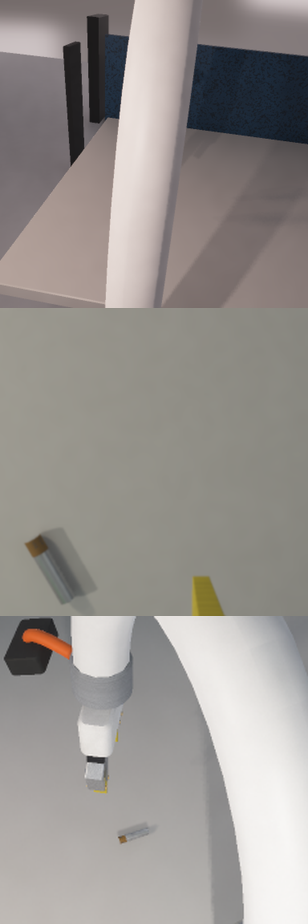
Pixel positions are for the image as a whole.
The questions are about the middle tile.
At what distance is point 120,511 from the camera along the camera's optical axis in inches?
10.85

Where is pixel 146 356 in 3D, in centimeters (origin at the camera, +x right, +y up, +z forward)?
(-0.4, 5.9, 25.8)

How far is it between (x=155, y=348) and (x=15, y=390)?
84 mm

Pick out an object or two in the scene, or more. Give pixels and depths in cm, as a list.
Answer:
- battery (50,569): 27.5 cm

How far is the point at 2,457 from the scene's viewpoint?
0.27 metres

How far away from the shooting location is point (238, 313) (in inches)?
9.84

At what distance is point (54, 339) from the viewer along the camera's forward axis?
25.9 cm

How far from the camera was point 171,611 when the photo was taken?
0.28 metres

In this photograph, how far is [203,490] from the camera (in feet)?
0.89

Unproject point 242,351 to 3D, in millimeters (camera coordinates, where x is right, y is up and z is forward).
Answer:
(49, 61, 253)

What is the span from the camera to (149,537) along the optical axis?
0.28 m

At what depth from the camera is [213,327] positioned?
0.827 feet
